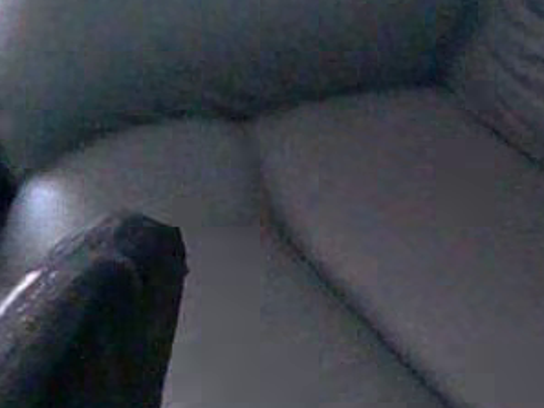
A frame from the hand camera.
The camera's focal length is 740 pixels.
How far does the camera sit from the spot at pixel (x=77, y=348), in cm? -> 7.1 cm
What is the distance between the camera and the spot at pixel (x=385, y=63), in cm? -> 81.4 cm
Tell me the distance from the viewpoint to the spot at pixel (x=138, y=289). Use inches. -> 3.4 in
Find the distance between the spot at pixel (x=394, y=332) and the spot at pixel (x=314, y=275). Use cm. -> 8.1 cm
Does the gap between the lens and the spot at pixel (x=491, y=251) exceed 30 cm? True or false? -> true
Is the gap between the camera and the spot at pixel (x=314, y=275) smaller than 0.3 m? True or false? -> false
